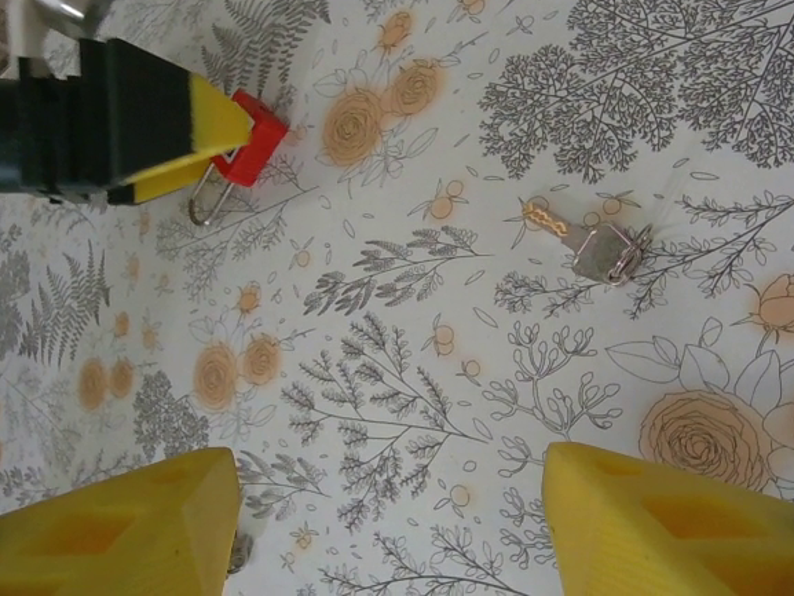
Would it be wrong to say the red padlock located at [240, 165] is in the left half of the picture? no
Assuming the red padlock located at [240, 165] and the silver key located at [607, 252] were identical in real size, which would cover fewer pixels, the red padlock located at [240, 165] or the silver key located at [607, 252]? the red padlock
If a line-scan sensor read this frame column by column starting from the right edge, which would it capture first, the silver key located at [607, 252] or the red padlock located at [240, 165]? the silver key
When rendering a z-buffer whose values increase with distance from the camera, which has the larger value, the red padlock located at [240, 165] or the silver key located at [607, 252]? the red padlock
